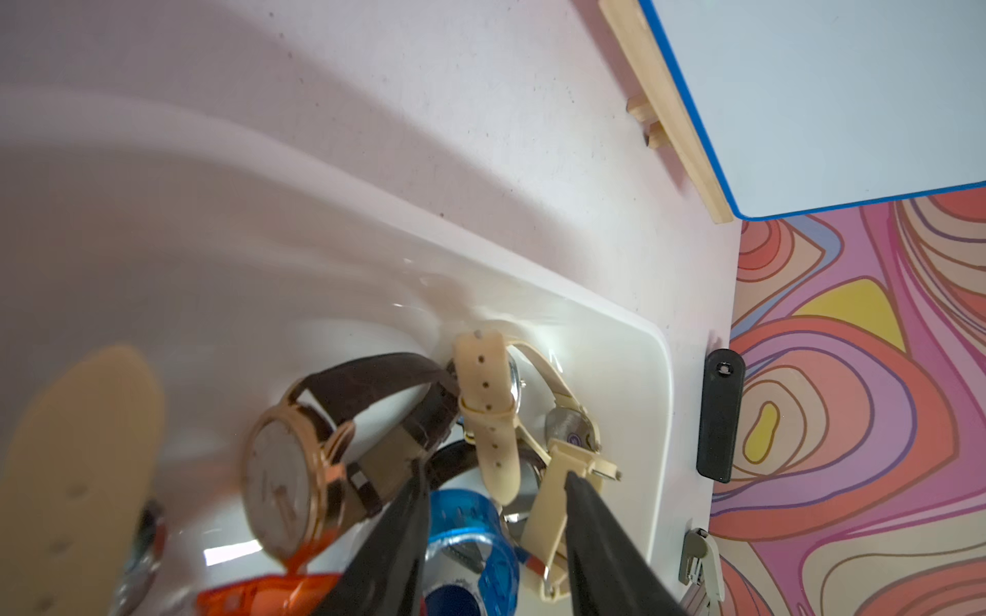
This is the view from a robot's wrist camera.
How far must the end effector move forward until its tips are level with the brown strap at x=372, y=379? Round it.
2 cm
What planar move lines the claw up with the brown strap at x=372, y=379, no forward motion? Round it.
left by 4 cm and up by 2 cm
In the wrist-mounted camera's frame, is an up or a down shift needed to point at the beige-strapped watch at x=486, y=406?
up
